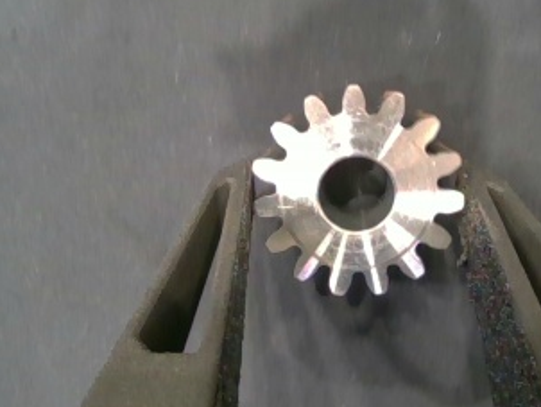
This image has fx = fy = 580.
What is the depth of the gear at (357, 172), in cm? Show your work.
Physical size ≈ 3.8 cm
Edge pixels: (353, 85), (362, 273)
Size in the image = √((362 − 353)² + (273 − 85)²) = 188 px
Depth = focal length × physical size / size in the image = 580 × 3.8 / 188 = 11.7 cm
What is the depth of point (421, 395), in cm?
15.2
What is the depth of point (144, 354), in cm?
7.6
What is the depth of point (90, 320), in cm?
15.3
